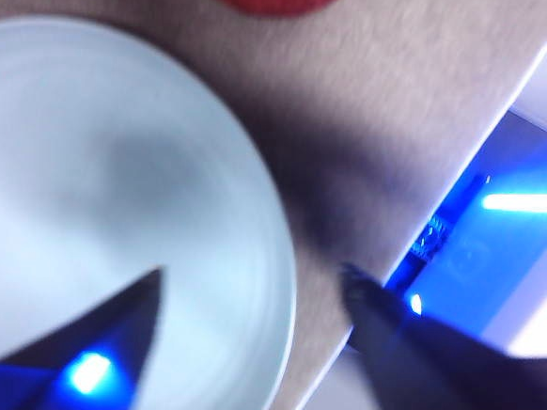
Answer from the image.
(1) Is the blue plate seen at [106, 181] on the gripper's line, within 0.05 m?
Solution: nope
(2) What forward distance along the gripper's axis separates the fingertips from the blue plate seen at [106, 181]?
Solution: 61 mm
